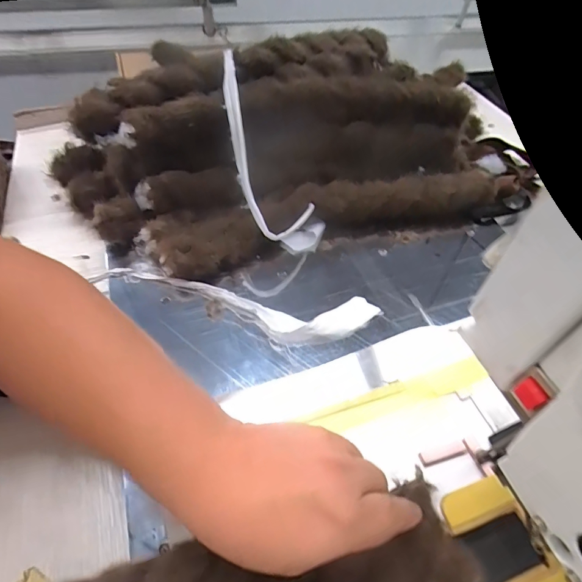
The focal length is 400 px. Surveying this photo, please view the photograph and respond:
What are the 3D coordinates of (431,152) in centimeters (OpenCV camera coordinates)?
(17.5, -17.3, 49.4)

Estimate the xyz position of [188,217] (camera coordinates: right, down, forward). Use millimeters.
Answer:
(-107, -77, 417)

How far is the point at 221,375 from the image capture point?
1.120ft

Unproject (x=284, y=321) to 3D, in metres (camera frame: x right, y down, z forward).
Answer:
(-0.006, 0.030, 0.385)

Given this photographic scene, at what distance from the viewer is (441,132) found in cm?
48.6

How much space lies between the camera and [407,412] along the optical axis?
329 millimetres

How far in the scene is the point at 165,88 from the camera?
448 millimetres

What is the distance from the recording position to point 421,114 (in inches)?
18.32

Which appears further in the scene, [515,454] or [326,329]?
[326,329]

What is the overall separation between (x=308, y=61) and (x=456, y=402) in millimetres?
399

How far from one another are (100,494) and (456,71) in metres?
0.812

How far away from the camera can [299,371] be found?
34.9cm

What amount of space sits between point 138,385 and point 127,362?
0.056 ft

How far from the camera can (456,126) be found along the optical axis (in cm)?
48.7

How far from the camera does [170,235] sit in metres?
0.392

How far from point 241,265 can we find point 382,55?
0.337 meters

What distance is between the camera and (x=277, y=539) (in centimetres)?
21.1

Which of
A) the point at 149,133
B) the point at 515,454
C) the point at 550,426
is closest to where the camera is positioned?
the point at 550,426

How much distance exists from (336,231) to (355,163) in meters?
0.081

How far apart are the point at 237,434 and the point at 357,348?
0.151m

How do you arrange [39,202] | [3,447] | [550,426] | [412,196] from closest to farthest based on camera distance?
1. [550,426]
2. [3,447]
3. [412,196]
4. [39,202]

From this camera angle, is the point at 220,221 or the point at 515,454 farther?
the point at 220,221

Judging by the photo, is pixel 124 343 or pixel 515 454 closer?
pixel 515 454
